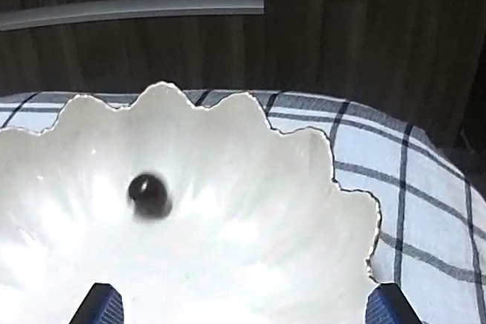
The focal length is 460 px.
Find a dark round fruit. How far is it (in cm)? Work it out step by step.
Pixel: (150, 196)
Opposite edges: (141, 173), (157, 219)
Size in pixels = sqrt((157 - 141)^2 + (219 - 173)^2) = 49 px
Real size: about 3.4 cm
Distance = focal length * real size / size in pixels = 460 * 3.4 / 49 = 31.9 cm
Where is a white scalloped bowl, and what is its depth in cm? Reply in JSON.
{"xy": [2, 249], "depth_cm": 27.7}
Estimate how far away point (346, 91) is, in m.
0.857
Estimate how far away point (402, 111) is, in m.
0.883
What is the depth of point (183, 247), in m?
0.292
